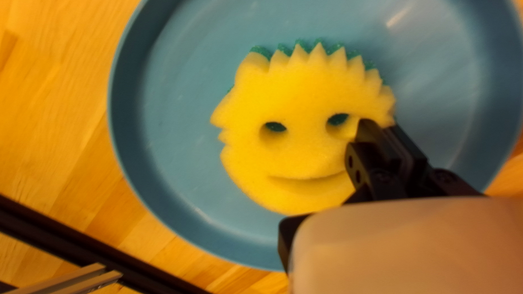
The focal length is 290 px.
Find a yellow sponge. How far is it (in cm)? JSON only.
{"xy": [300, 100], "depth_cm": 14.5}
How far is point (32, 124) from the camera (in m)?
0.215
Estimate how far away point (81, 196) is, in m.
0.255
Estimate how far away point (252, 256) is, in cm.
26.0
